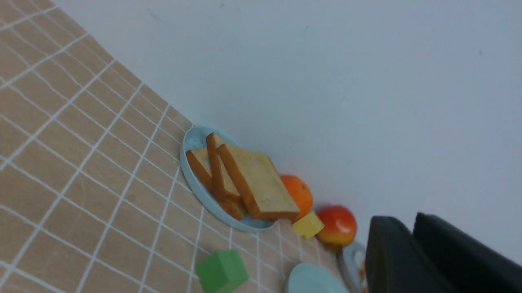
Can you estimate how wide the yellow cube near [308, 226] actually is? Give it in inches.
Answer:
About 1.8 in.
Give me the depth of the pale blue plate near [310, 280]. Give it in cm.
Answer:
About 53.1 cm.
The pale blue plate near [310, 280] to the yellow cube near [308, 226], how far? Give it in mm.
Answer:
About 98 mm.
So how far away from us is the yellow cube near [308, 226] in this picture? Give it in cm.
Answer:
About 60.8 cm.
